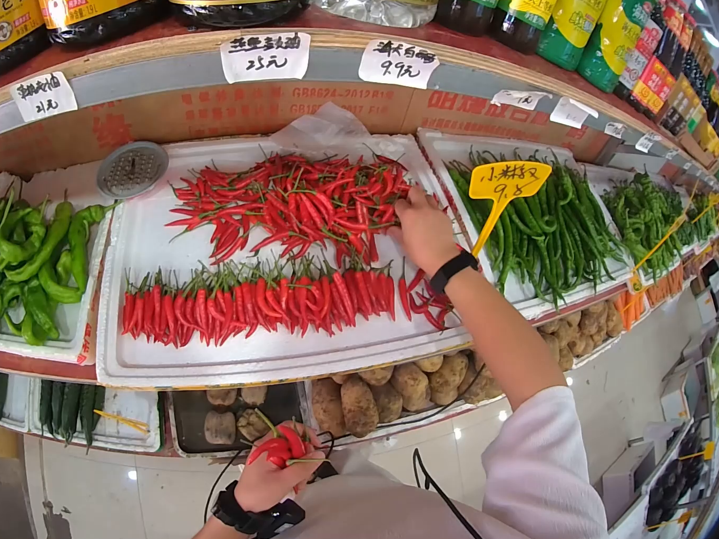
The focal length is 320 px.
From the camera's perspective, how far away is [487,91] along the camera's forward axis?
9.62 inches

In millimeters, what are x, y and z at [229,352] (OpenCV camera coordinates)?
(-172, 116, 403)

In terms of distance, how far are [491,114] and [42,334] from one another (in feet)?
3.204

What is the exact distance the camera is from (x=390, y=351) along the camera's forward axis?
0.432m

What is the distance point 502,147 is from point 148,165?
0.821 meters

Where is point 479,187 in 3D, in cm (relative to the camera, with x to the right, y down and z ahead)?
(14.2, -9.1, 35.0)

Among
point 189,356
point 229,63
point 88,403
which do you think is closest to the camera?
point 229,63

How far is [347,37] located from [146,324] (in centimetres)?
41.1

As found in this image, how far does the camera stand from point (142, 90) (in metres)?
0.164

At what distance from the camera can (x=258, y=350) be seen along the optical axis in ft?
1.354

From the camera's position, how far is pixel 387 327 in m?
0.474

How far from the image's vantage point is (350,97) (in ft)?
1.837

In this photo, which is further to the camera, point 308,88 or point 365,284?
point 308,88

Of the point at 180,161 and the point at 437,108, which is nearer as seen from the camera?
the point at 180,161

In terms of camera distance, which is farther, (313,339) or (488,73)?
(313,339)

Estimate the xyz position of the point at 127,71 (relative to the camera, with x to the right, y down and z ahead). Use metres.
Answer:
(-0.152, -0.135, 0.145)

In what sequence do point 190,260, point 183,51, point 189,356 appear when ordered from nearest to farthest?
point 183,51, point 189,356, point 190,260

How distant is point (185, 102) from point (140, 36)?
400 millimetres

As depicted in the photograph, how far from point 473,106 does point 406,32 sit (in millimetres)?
540

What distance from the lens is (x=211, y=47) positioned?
0.156 m

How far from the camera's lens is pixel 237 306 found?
40.8 cm

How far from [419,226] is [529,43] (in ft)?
0.925

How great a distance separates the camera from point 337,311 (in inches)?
17.90
